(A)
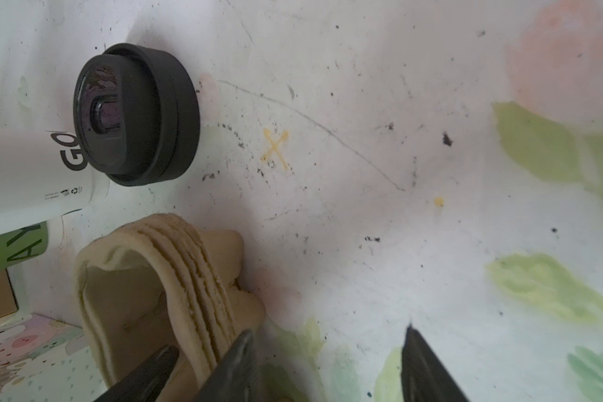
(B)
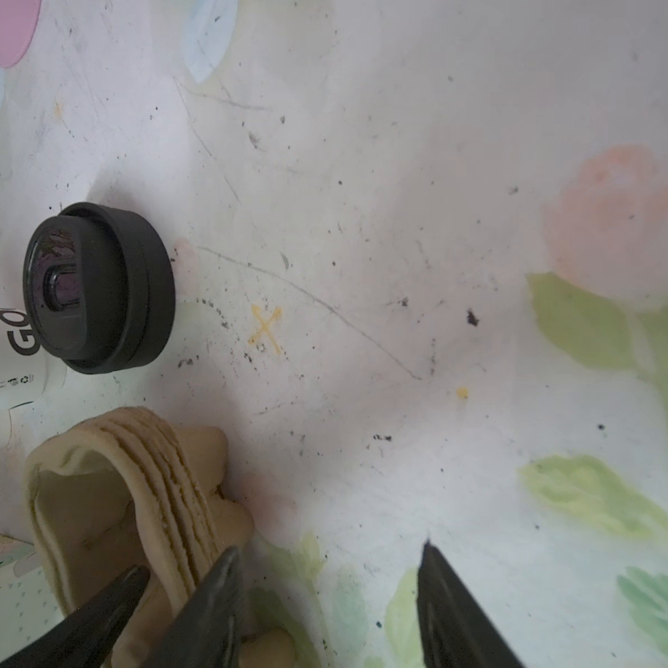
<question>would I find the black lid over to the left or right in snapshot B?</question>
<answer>left</answer>
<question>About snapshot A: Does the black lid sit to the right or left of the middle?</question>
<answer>left</answer>
